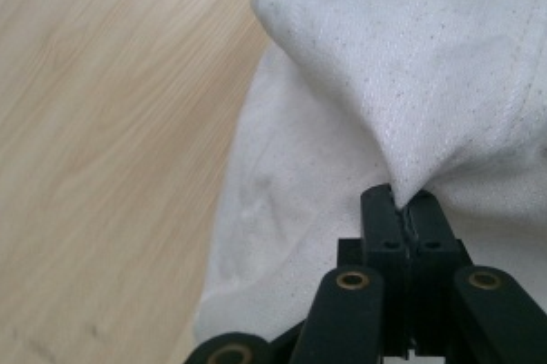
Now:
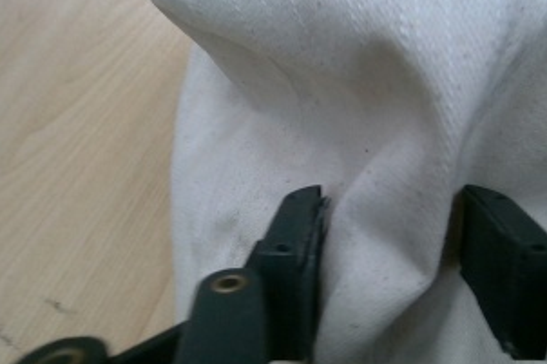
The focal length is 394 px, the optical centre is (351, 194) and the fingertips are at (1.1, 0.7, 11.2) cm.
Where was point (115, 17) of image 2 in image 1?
[143, 70]
